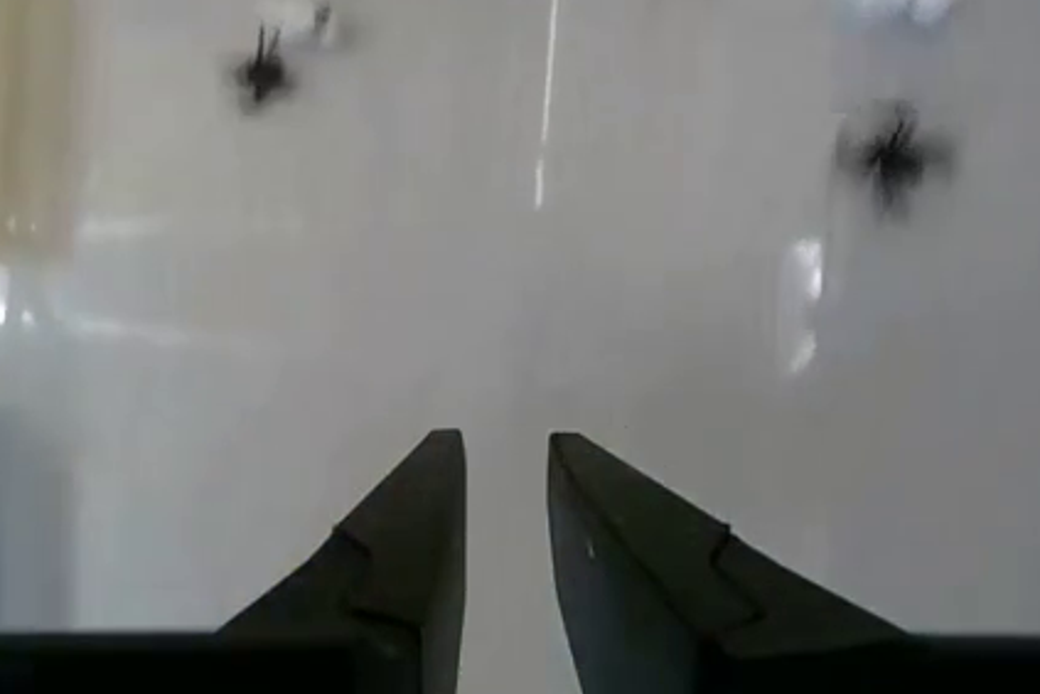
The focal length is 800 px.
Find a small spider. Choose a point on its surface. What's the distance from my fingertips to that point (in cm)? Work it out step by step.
Where the fingertips would meet: at (508, 466), depth ≈ 11.0 cm
Small spider: at (888, 156), depth ≈ 24.1 cm
Forward = object depth - fingertip depth = 24.1 - 11.0 = 13.1 cm
Right of the fingertips ≈ 12.9 cm
Down from the fingertips ≈ -7.1 cm
Total distance = sqrt(forward^2 + right^2 + down^2) = sqrt(13.1^2 + 12.9^2 + (-7.1)^2) = 19.7 cm
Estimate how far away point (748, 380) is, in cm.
25.2
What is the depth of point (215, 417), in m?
0.32
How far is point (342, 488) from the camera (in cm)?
29.7
